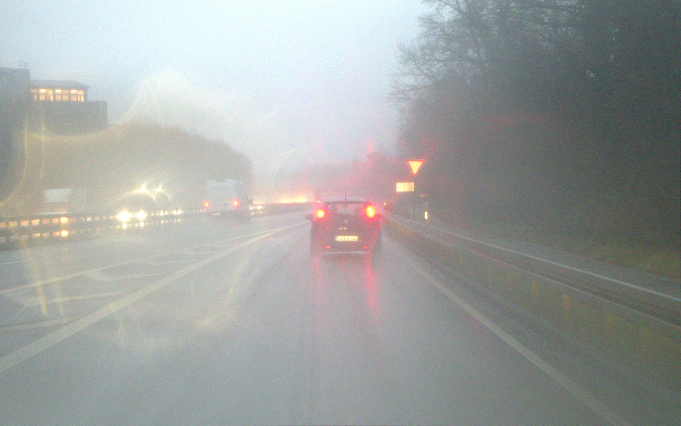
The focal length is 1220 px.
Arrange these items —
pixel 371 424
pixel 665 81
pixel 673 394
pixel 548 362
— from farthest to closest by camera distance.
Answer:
1. pixel 665 81
2. pixel 548 362
3. pixel 673 394
4. pixel 371 424

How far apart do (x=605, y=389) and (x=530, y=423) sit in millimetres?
1558

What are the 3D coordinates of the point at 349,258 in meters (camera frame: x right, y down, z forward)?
(0.25, 1.11, 27.07)

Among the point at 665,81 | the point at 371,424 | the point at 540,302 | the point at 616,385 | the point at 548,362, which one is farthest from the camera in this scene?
the point at 665,81

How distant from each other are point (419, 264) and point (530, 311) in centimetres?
3225

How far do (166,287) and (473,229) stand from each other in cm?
2895

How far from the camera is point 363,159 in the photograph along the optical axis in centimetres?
4791

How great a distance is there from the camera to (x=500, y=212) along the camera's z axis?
4778 centimetres

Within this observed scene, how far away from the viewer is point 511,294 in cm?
1779

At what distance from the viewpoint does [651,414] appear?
8.60 m

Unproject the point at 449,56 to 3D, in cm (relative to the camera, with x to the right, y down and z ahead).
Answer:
(436, -593, 4770)

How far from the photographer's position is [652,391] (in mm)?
9603

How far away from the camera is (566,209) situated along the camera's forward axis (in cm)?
5059

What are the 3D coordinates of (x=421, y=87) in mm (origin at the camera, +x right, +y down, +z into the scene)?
(3295, -4739, 47961)

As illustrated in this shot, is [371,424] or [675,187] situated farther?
[675,187]

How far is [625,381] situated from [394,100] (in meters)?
38.5

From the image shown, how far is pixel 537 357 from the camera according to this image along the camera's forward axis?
11461 mm

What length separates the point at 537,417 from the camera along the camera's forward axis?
860 cm

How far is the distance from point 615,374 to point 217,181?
6323 centimetres

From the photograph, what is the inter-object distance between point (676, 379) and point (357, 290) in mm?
17293

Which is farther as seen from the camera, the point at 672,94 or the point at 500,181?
the point at 500,181

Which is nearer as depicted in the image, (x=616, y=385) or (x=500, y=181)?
(x=616, y=385)

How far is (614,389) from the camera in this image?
970 centimetres
